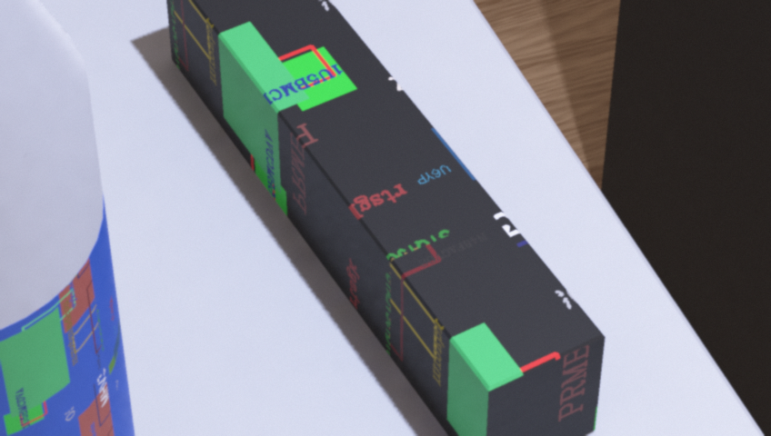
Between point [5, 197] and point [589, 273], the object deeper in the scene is point [589, 273].
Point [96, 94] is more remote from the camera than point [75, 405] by 9 inches.
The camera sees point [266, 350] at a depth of 27 inches.
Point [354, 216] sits 27 inches from the camera.
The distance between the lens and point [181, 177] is 29 inches.
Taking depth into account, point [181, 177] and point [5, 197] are 10 inches apart.
